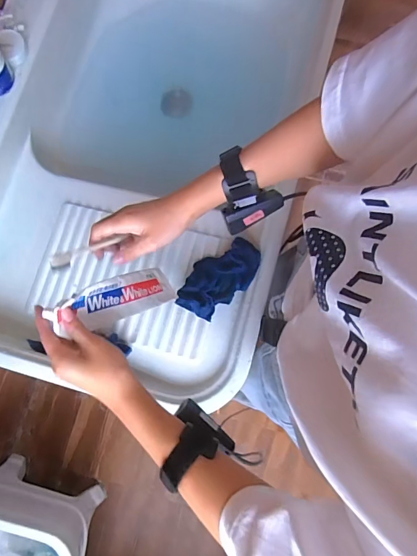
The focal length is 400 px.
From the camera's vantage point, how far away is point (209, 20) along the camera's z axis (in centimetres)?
92.5

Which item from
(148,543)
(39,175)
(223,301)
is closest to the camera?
(223,301)

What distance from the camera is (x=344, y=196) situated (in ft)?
0.998

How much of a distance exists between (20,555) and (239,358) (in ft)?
2.809

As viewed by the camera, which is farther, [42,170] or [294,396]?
[42,170]

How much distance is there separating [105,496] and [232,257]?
103.3 cm

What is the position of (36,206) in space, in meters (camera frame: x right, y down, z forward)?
(-0.311, -0.125, 0.690)

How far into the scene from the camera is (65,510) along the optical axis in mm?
1009

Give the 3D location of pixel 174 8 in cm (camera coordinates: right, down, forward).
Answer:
(-8.3, -59.9, 91.2)

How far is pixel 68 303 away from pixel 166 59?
2.560 ft

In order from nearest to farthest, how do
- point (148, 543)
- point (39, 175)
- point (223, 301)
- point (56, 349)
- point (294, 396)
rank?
point (294, 396) → point (56, 349) → point (223, 301) → point (39, 175) → point (148, 543)

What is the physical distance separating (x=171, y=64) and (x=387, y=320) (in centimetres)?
92.9

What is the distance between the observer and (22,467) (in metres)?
1.206

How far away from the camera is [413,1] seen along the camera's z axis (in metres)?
0.932

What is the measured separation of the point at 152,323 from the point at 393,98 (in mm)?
433

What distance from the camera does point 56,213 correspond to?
694 mm

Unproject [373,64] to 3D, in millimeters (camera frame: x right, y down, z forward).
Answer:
(125, -164, 331)

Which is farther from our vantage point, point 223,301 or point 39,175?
point 39,175

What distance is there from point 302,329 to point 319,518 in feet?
0.474

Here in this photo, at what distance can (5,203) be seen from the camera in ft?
2.230

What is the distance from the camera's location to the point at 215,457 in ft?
1.185

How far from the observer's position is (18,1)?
0.680 m

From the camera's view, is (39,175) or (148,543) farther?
(148,543)
